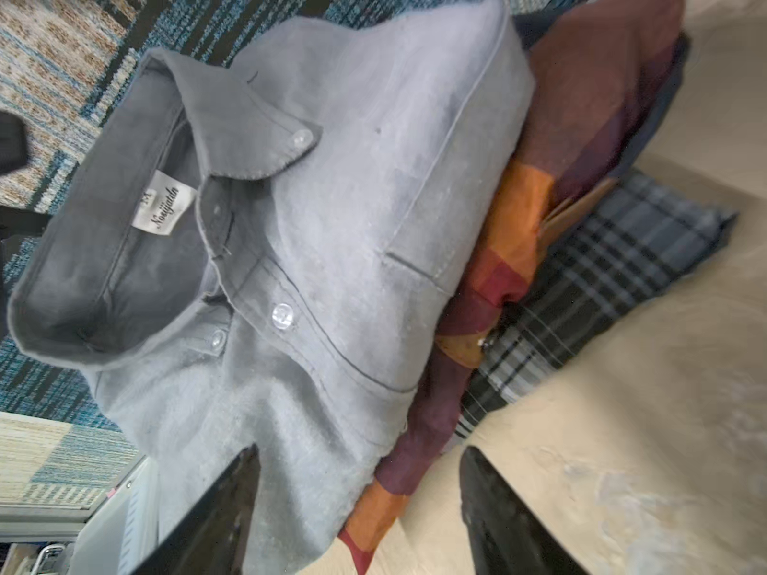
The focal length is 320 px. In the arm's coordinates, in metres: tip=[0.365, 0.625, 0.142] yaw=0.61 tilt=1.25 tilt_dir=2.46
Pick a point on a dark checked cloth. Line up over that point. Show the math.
Dark checked cloth: at (646, 236)
Spot straight below the gripper: (500, 507)
Offset right in the image ≈ 0.103 m
Offset up in the image ≈ 0.081 m
Image right, in the arm's axes = (cos(yaw), sin(yaw)) = (cos(0.61), sin(0.61)) = (0.820, 0.573)
Image up, in the arm's axes = (-sin(yaw), cos(yaw)) = (-0.573, 0.820)
Move = offset right × image right + offset up × image up = 0.103 × (0.820, 0.573) + 0.081 × (-0.573, 0.820) = (0.038, 0.125) m
New position = tip + move = (0.365, 0.625) + (0.038, 0.125) = (0.403, 0.750) m
Length of the move = √(0.038² + 0.125²) = 0.131 m
Lined up already (within 0.02 m)? 0.131 ≥ 0.02, so no
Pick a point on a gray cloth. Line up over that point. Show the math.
Gray cloth: at (311, 350)
Spot straight below the gripper: (500, 507)
Offset right in the image ≈ -0.029 m
Offset up in the image ≈ 0.049 m
Image right, in the arm's axes = (cos(yaw), sin(yaw)) = (cos(0.61), sin(0.61)) = (0.820, 0.573)
Image up, in the arm's axes = (-sin(yaw), cos(yaw)) = (-0.573, 0.820)
Move = offset right × image right + offset up × image up = -0.029 × (0.820, 0.573) + 0.049 × (-0.573, 0.820) = (-0.052, 0.024) m
New position = tip + move = (0.365, 0.625) + (-0.052, 0.024) = (0.313, 0.649) m
Length of the move = √((-0.052)² + 0.024²) = 0.057 m
Lined up already (within 0.02 m)? 0.057 ≥ 0.02, so no
